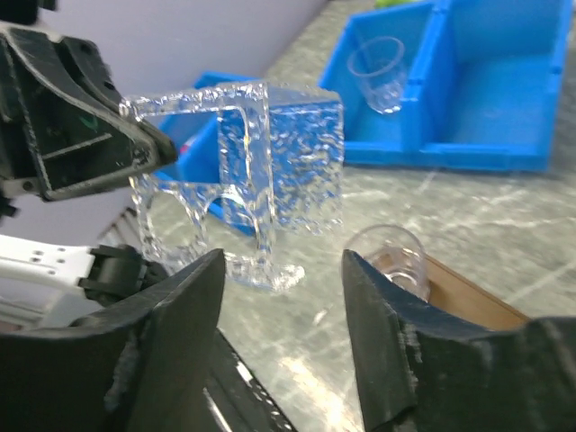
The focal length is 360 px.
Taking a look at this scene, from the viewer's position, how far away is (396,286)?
0.336 feet

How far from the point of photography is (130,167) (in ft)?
0.642

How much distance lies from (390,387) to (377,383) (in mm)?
12

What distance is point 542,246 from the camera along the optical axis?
392 mm

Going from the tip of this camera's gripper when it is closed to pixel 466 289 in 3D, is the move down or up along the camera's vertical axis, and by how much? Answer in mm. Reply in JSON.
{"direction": "down", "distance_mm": 63}

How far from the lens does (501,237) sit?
16.40 inches

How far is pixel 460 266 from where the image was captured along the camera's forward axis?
0.421m

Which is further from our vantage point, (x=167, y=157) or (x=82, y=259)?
(x=82, y=259)

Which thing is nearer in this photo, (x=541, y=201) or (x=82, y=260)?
(x=541, y=201)

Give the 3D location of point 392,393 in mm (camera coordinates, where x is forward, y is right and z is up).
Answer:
(72, 20, -37)

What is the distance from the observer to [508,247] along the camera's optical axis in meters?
0.407

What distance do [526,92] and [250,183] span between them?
19.75 inches

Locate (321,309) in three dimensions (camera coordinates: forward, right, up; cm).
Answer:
(47.6, 3.7, -12.8)

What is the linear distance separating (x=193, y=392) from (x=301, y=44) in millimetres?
860

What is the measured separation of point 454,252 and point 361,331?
0.370 meters

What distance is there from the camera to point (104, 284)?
487mm

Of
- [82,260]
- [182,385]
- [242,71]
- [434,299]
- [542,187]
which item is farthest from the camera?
[242,71]

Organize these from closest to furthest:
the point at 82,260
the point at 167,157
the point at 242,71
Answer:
the point at 167,157
the point at 82,260
the point at 242,71

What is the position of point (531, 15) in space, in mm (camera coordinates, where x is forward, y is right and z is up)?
(470, 318, 266)

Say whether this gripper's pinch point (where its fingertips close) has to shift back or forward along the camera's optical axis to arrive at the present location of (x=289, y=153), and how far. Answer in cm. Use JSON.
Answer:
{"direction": "forward", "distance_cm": 5.5}

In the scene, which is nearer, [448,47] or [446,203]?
[446,203]

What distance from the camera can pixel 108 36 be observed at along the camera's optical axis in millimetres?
647

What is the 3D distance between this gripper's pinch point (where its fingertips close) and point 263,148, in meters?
0.049

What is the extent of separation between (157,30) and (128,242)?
17.20 inches

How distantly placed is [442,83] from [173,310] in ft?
1.708

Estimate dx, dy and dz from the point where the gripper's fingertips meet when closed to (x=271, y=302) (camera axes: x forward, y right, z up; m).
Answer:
(0.367, -0.029, -0.111)

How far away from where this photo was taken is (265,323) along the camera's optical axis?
505mm
